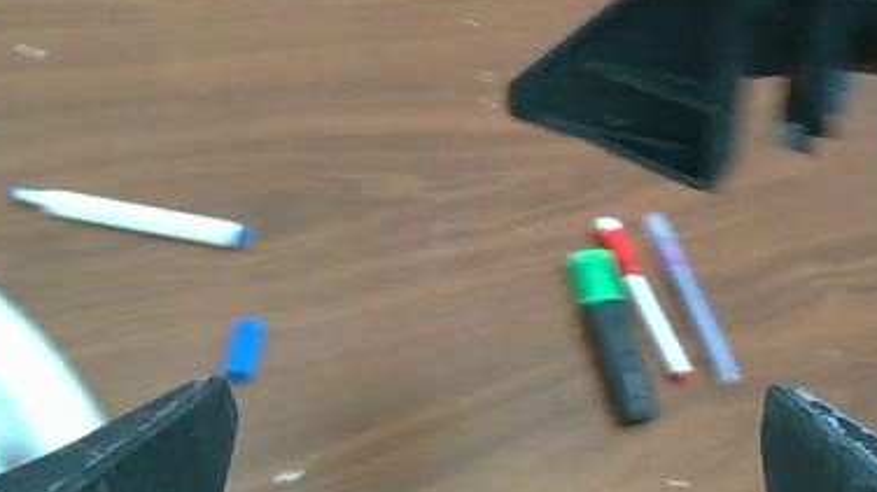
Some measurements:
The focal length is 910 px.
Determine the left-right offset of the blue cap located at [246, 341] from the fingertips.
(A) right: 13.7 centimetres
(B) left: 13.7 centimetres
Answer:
B
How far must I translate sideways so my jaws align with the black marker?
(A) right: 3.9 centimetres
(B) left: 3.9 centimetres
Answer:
A
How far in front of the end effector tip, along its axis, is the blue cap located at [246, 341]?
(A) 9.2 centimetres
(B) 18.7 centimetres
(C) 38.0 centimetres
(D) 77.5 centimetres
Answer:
B
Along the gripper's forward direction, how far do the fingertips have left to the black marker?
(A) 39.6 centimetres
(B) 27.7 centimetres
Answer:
B
